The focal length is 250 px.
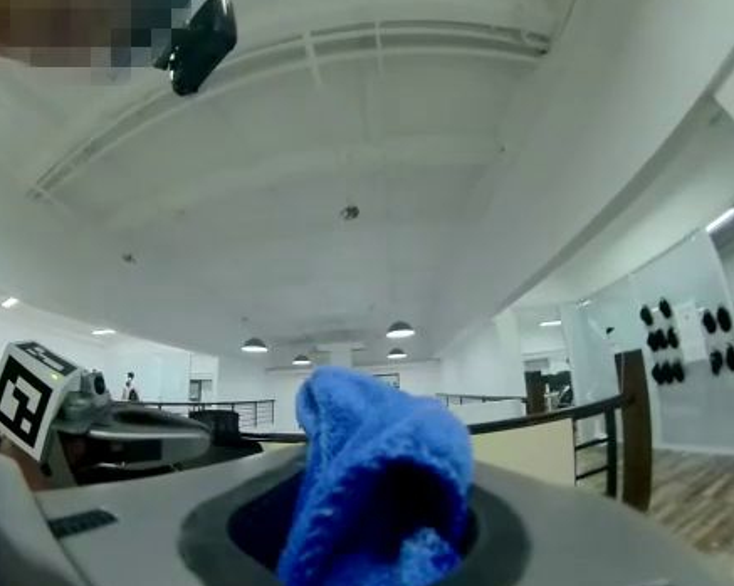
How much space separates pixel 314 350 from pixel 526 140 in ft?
22.212

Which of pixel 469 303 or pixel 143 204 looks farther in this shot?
pixel 469 303

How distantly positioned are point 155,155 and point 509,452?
4.027m

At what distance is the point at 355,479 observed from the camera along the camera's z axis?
59mm

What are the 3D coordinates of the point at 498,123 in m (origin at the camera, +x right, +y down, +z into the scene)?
(1.382, -1.820, 2.283)

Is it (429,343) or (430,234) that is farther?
(429,343)

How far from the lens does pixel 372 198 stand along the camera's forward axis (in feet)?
10.145

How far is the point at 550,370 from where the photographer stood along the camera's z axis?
11.811 feet

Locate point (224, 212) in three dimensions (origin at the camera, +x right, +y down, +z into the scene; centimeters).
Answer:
(-186.3, -108.6, 301.6)

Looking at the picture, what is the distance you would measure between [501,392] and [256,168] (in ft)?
14.996

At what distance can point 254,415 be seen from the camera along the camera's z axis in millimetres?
6089

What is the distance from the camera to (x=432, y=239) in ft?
13.073

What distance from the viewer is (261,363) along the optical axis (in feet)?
22.908

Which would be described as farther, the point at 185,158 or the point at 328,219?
the point at 328,219

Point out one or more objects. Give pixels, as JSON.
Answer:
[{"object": "cloth", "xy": [368, 529]}]

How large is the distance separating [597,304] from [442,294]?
295.0 cm

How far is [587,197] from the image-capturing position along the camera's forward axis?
1391 millimetres

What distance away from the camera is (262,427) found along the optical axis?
613.1 centimetres
